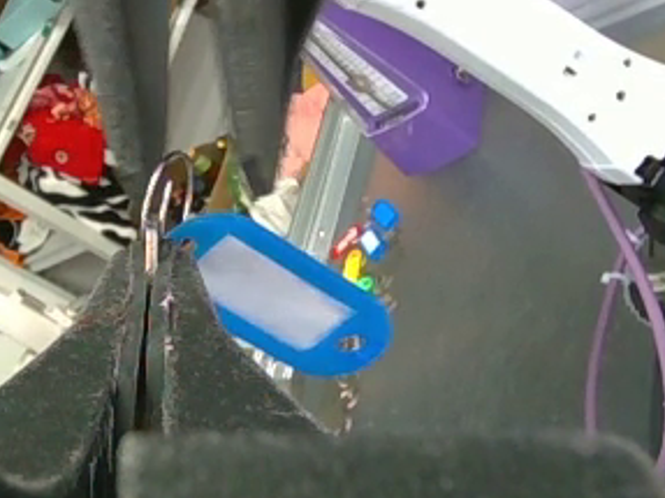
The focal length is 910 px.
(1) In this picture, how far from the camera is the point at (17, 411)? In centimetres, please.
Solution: 7.9 cm
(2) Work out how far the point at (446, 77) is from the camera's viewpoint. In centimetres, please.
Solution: 87.9 cm
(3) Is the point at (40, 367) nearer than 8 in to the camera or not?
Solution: yes
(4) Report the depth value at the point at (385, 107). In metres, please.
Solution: 0.878 m
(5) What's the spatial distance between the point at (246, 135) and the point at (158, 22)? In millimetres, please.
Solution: 29 mm
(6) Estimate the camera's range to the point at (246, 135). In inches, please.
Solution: 5.9 in
